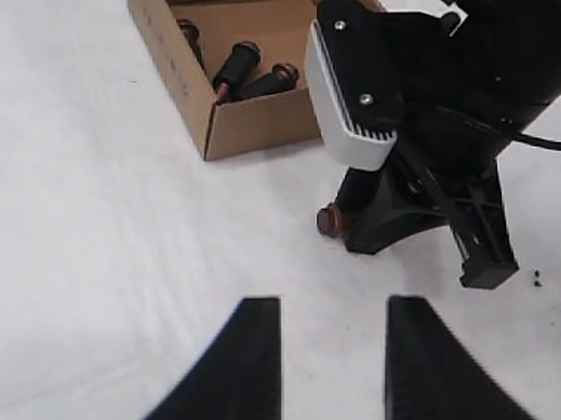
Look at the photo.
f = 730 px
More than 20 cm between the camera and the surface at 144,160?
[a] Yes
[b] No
[a] Yes
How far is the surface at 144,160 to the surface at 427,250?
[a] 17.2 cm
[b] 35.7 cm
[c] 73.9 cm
[a] 17.2 cm
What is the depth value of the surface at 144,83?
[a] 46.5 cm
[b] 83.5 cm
[a] 46.5 cm
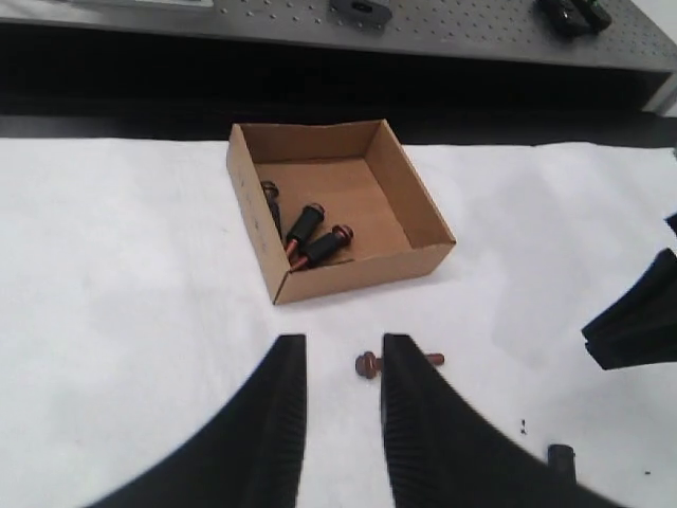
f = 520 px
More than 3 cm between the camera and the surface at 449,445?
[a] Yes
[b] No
[a] Yes
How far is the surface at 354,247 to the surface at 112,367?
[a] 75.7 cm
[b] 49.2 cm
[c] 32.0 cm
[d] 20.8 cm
[d] 20.8 cm
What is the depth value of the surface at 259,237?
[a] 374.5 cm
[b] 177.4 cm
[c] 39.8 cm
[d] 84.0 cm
[c] 39.8 cm
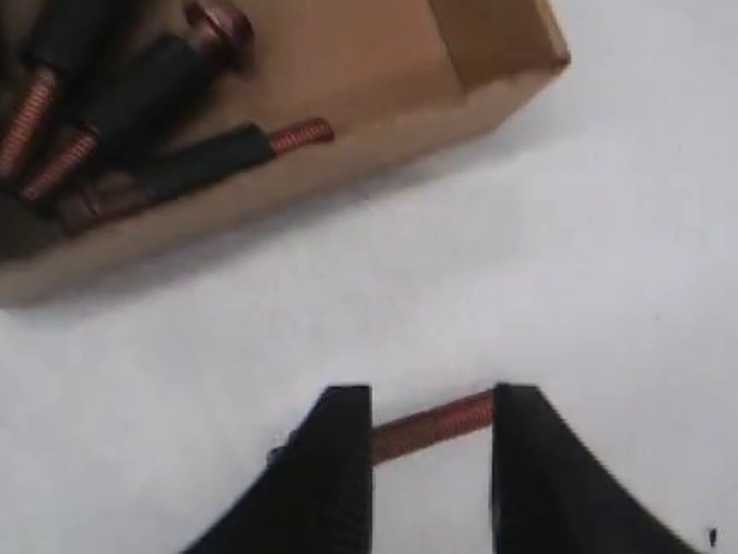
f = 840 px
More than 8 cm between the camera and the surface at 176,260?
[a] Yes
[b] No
[a] Yes
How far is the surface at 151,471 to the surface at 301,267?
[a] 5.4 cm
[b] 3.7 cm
[a] 5.4 cm
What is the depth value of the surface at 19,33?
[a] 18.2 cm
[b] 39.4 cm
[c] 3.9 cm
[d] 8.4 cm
[a] 18.2 cm
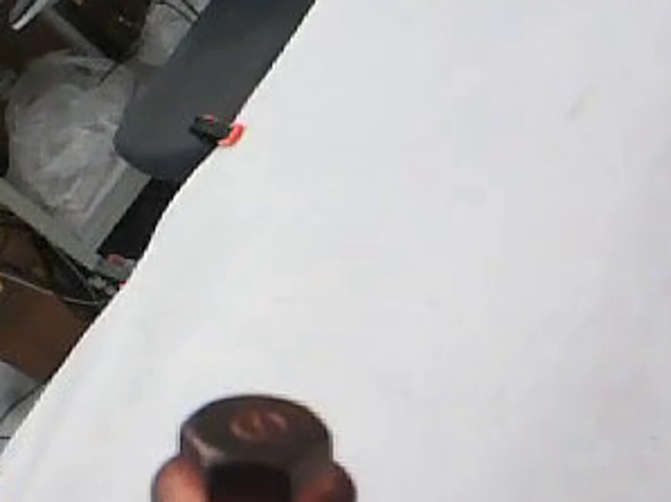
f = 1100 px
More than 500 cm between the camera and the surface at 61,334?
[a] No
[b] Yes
[a] No
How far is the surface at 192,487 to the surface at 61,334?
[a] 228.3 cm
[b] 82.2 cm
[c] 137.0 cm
[a] 228.3 cm
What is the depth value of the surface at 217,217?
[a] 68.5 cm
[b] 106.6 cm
[a] 68.5 cm
